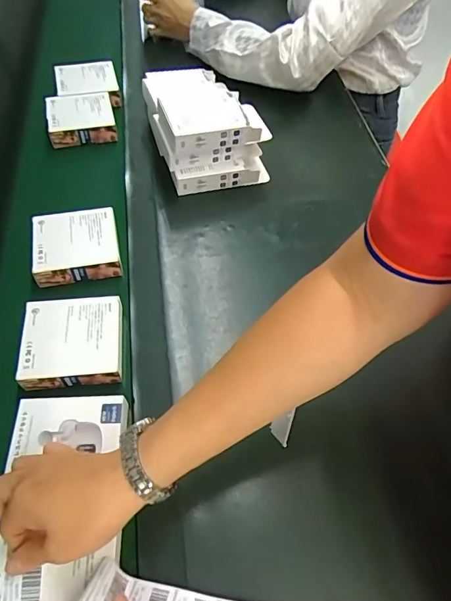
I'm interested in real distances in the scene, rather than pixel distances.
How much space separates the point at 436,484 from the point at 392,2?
0.665 metres

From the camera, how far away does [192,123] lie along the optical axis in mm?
551

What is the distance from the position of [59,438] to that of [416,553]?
361 mm

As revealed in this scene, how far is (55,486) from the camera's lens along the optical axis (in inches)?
11.64

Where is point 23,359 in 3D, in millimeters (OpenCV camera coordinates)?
(-197, 57, 426)

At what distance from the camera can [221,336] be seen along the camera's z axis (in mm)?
484

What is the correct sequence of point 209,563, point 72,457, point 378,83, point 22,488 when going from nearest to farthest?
point 22,488
point 72,457
point 209,563
point 378,83

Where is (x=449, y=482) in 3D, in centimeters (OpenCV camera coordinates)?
(23.0, 18.7, 45.0)

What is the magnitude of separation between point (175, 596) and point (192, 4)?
0.890 m

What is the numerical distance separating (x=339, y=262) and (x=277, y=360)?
0.084 meters

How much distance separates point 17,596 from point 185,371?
22.5 cm

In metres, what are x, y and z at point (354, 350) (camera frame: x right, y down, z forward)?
(0.093, 0.036, 0.318)

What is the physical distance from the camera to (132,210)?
0.571 meters

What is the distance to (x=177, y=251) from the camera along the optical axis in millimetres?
544

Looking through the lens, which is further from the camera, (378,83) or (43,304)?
(378,83)

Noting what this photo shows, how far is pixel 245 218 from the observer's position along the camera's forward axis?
1.912 feet

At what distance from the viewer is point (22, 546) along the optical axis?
316 mm

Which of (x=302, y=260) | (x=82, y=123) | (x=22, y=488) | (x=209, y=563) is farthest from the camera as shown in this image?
(x=82, y=123)

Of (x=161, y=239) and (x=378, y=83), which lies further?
(x=378, y=83)

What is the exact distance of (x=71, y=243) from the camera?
1.688 ft

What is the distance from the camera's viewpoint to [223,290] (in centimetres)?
51.5

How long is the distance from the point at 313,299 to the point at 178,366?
193 mm

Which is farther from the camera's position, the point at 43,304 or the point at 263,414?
the point at 43,304
